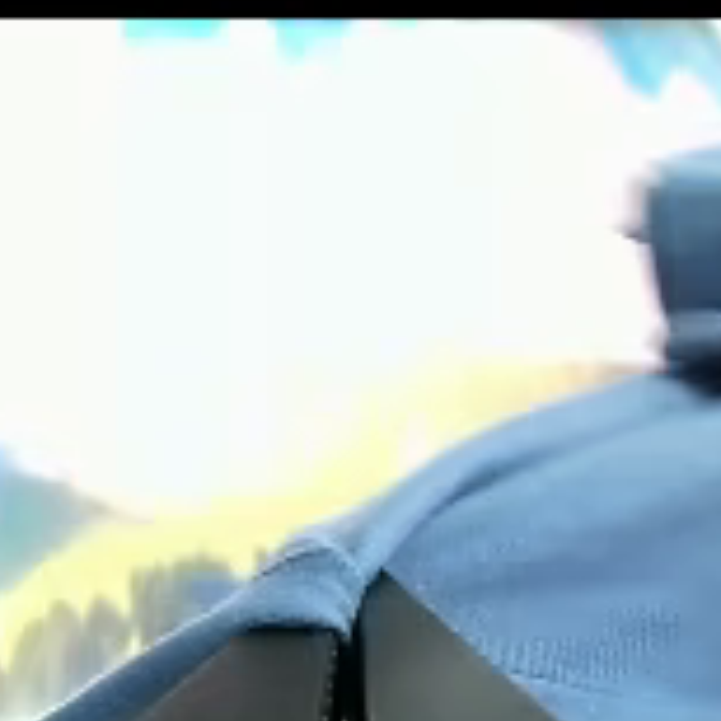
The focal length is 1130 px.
The depth of point (119, 58) is 83 cm.
Seen from the camera, point (245, 503) lies at a depth of 67 cm.
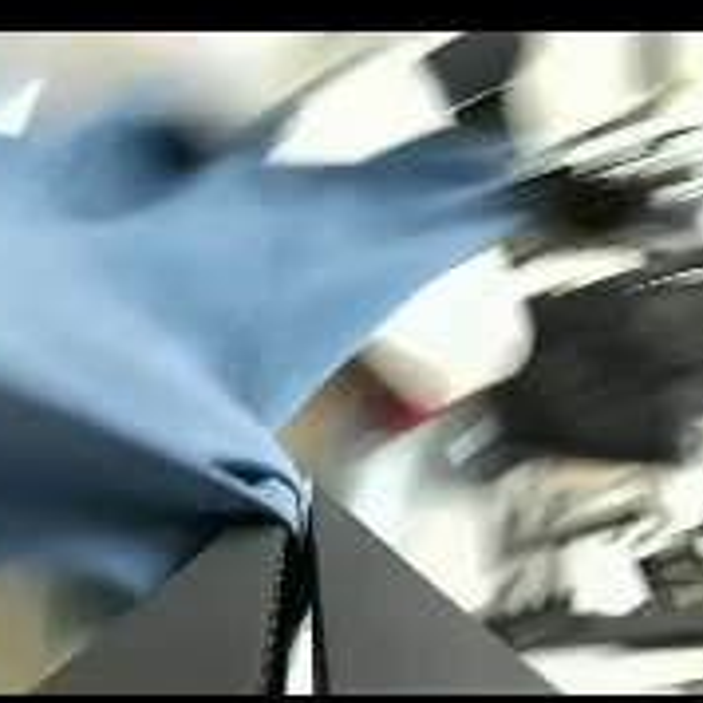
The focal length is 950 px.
The depth of point (325, 416) is 93 cm.
Seen from the camera, point (294, 96) lies at a depth of 98 cm.
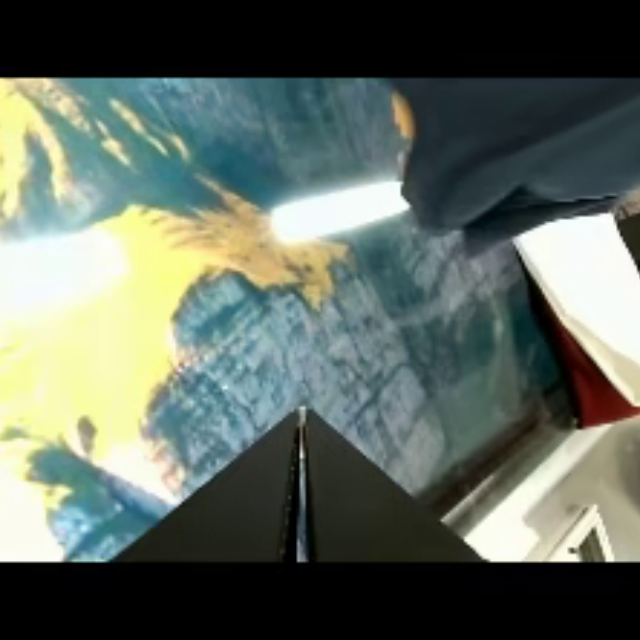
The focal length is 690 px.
The depth of point (139, 367) is 49 cm.
Seen from the camera, point (249, 335) lies at a depth of 57 cm.
